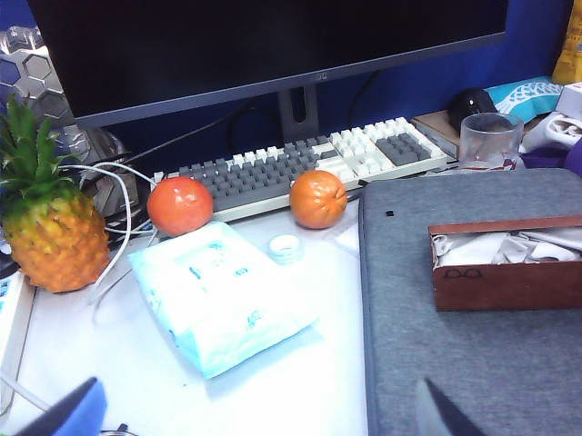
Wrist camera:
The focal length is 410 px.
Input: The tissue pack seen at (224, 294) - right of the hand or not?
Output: nope
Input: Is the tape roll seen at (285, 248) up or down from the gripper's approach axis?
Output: down
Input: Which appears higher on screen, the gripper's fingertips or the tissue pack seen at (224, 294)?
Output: the tissue pack seen at (224, 294)
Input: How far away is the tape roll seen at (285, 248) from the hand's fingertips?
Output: ~0.403 m
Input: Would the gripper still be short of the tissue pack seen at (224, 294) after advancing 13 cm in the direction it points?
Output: yep
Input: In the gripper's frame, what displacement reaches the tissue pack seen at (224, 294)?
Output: 0.065 m left, then 0.176 m down, then 0.246 m forward
